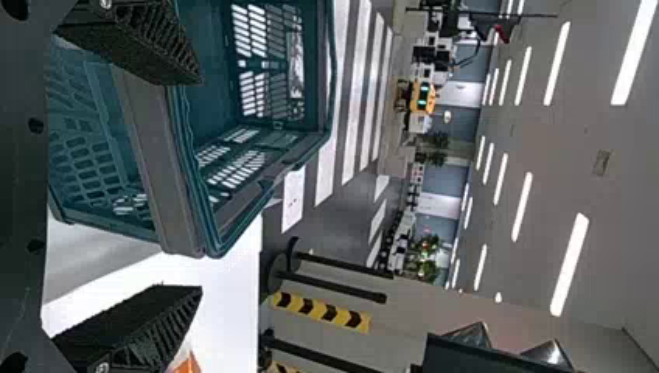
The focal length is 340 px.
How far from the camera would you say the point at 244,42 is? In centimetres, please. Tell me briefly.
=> The point at 244,42 lies at roughly 48.2 cm from the camera.
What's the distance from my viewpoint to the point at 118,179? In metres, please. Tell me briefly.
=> The estimated depth of the point at 118,179 from the camera is 0.260 m.
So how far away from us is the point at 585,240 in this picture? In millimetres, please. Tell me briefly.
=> Measured from the camera, the point at 585,240 is 3437 mm away.
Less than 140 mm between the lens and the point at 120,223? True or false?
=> False
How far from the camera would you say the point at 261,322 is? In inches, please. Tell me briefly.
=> The distance between the lens and the point at 261,322 is 100.6 in.
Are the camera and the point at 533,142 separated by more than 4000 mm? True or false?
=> True
